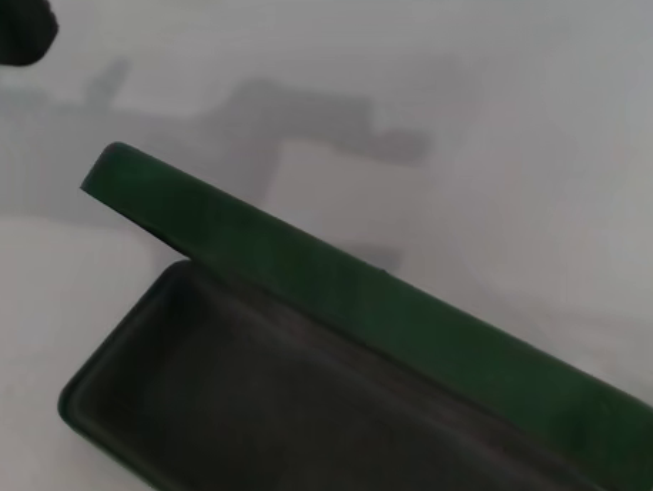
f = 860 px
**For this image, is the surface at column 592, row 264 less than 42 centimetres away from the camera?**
yes

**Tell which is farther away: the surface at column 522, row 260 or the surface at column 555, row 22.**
surface at column 555, row 22

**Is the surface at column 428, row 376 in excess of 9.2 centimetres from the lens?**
yes

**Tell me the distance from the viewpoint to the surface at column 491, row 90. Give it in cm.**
34.6

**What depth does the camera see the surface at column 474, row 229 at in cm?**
31.3

